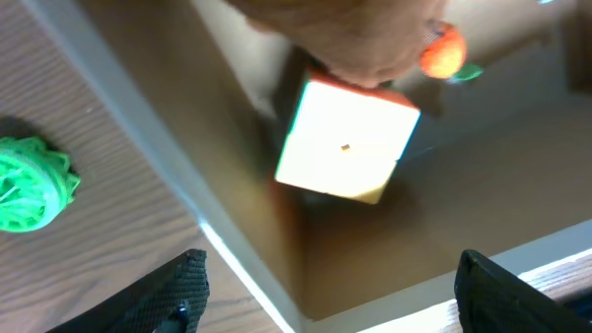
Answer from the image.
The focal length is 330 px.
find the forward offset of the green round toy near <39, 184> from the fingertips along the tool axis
7.7 centimeters.

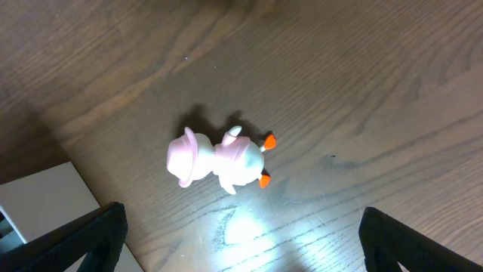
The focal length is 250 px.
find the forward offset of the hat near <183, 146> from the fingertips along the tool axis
15.5 centimeters.

